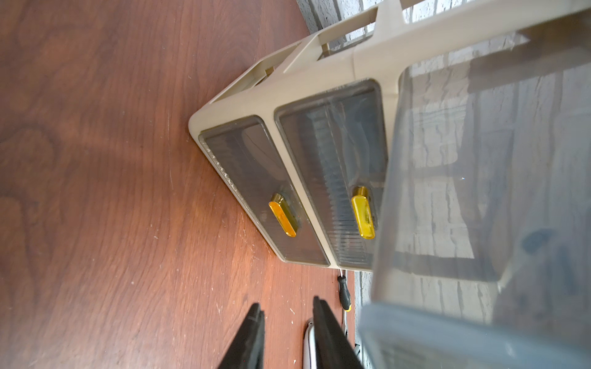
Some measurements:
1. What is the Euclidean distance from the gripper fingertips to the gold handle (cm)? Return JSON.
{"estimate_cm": 10}
